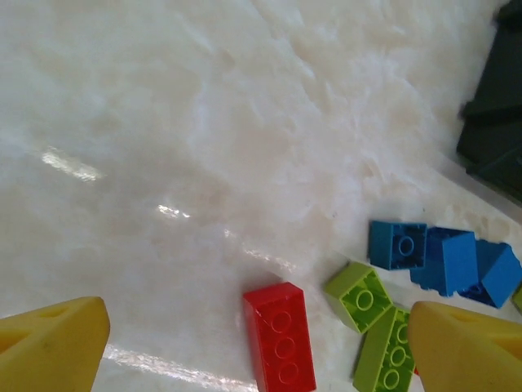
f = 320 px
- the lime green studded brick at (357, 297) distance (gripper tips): 13.1cm
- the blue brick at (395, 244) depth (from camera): 21.7cm
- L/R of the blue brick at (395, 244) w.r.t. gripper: Right
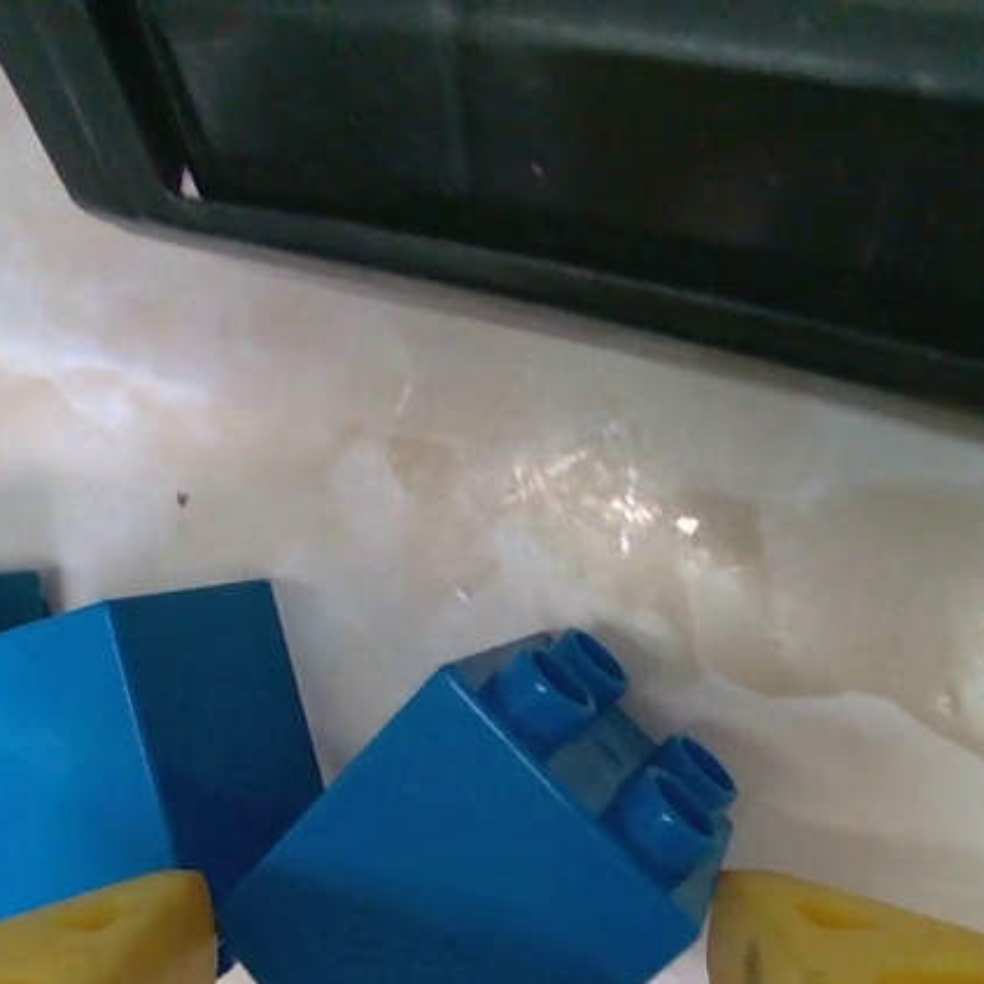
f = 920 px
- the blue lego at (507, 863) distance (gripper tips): 1.6cm
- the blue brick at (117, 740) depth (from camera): 9.5cm
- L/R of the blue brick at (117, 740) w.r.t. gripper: Left
